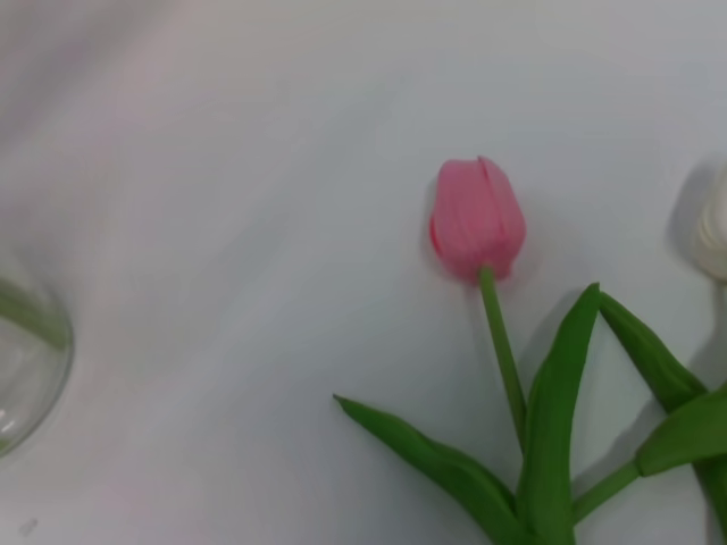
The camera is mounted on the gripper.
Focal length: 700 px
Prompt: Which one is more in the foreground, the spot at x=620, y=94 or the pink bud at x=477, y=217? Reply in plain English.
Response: Of the spot at x=620, y=94 and the pink bud at x=477, y=217, the shallower in depth is the pink bud at x=477, y=217.

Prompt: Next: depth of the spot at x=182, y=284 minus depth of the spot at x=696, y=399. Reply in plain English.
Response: Along the optical axis, the spot at x=182, y=284 is offset behind the spot at x=696, y=399 by 5.6 cm.

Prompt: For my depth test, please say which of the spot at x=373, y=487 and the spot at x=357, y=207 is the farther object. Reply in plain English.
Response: Looking at the spot at x=373, y=487 and the spot at x=357, y=207, the one further back is the spot at x=357, y=207.

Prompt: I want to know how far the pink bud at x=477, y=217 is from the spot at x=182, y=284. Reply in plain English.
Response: The distance separating the pink bud at x=477, y=217 and the spot at x=182, y=284 is roughly 11.3 cm.

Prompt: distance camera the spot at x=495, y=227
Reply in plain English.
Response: In this image, the depth of the spot at x=495, y=227 is roughly 23.8 cm.

